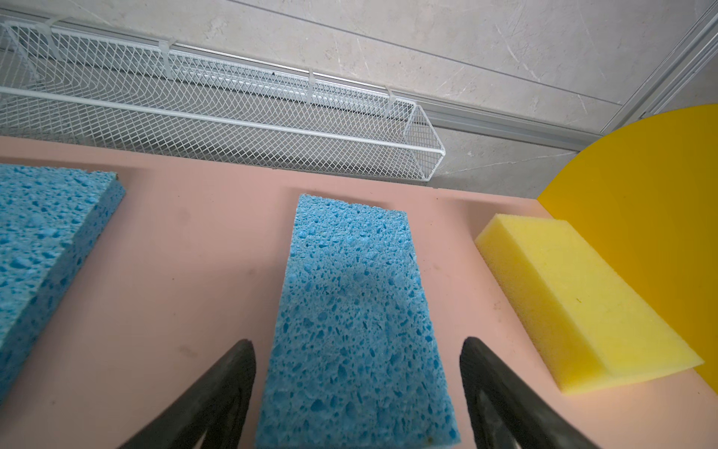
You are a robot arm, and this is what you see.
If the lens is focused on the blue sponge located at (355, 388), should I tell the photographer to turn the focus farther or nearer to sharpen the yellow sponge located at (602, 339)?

farther

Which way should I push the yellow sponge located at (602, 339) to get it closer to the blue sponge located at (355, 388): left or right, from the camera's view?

left

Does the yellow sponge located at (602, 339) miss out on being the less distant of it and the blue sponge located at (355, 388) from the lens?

yes

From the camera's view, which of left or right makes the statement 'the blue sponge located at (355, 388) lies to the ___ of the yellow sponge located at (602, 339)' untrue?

right

